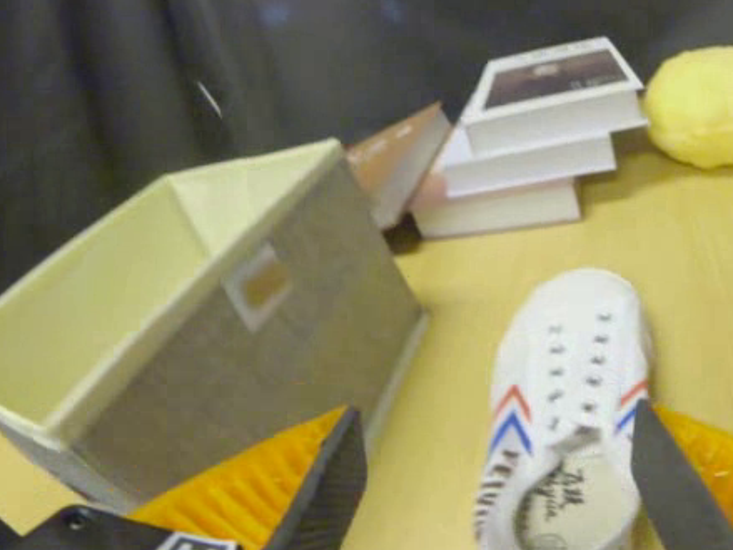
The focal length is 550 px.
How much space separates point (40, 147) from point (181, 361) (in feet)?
2.87

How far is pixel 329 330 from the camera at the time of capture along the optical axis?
0.34 meters

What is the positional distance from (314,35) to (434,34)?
243mm

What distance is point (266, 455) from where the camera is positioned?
129 millimetres

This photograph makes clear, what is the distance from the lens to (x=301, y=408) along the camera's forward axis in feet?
1.01

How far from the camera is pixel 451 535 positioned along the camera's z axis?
0.26 meters

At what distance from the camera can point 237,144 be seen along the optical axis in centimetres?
114.8

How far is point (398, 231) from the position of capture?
597mm

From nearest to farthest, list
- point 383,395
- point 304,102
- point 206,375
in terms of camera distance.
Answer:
point 206,375 < point 383,395 < point 304,102

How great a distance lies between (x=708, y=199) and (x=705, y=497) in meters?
0.41

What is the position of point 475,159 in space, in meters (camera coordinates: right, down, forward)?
(0.099, -0.122, 0.489)

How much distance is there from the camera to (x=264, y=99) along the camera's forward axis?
1.09 m

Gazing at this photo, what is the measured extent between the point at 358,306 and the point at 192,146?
2.823 feet

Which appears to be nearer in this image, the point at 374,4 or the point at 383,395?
the point at 383,395

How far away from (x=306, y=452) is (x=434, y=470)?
0.20 metres

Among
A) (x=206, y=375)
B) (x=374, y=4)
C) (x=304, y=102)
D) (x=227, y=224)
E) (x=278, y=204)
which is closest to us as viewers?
(x=206, y=375)

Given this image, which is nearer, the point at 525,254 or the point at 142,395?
the point at 142,395

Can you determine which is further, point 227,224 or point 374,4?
point 374,4

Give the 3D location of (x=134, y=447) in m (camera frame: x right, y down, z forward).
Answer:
(-0.103, 0.086, 0.211)

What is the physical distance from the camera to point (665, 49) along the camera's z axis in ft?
2.41

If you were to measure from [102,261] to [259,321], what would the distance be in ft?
0.69

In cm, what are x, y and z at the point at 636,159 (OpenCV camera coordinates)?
(28.4, -13.8, 51.8)

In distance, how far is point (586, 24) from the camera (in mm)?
771
